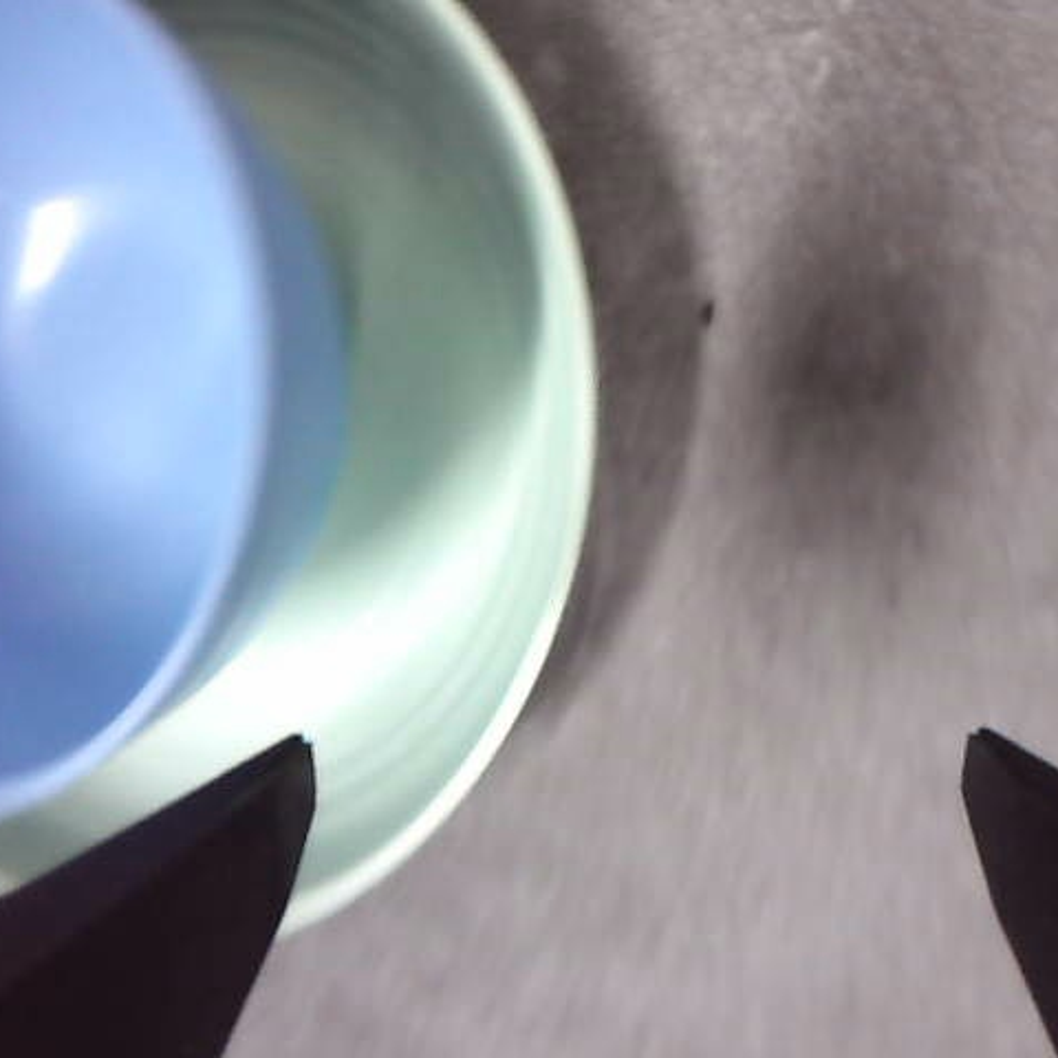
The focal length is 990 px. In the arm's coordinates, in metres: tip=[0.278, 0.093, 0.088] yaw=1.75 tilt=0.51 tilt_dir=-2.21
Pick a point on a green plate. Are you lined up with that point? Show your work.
Green plate: pixel (402, 651)
Where the gripper would land: (759, 687)
Gap right in the picture ≈ -0.069 m
Gap up in the picture ≈ 0.003 m
Picture right, in the arm's axes = (cos(yaw), sin(yaw)) = (cos(1.75), sin(1.75)) = (-0.178, 0.984)
Picture up, in the arm's axes = (-sin(yaw), cos(yaw)) = (-0.984, -0.178)
Move = gap right · picture right + gap up · picture up = -0.069 · (-0.178, 0.984) + 0.003 · (-0.984, -0.178) = (0.009, -0.068) m
New position = tip + move = (0.278, 0.093) + (0.009, -0.068) = (0.287, 0.025) m
Distance to move = √(0.009² + (-0.068)²) = 0.069 m
Lined up (within 0.02 m)? 0.069 ≥ 0.02, so no
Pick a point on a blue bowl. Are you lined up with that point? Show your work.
Blue bowl: pixel (131, 373)
Where the gripper would land: (759, 687)
Gap right in the picture ≈ -0.128 m
Gap up in the picture ≈ 0.059 m
Picture right, in the arm's axes = (cos(yaw), sin(yaw)) = (cos(1.75), sin(1.75)) = (-0.178, 0.984)
Picture up, in the arm's axes = (-sin(yaw), cos(yaw)) = (-0.984, -0.178)
Move = gap right · picture right + gap up · picture up = -0.128 · (-0.178, 0.984) + 0.059 · (-0.984, -0.178) = (-0.035, -0.136) m
New position = tip + move = (0.278, 0.093) + (-0.035, -0.136) = (0.243, -0.043) m
Distance to move = √((-0.035)² + (-0.136)²) = 0.140 m
Lined up (within 0.02 m)? 0.140 ≥ 0.02, so no
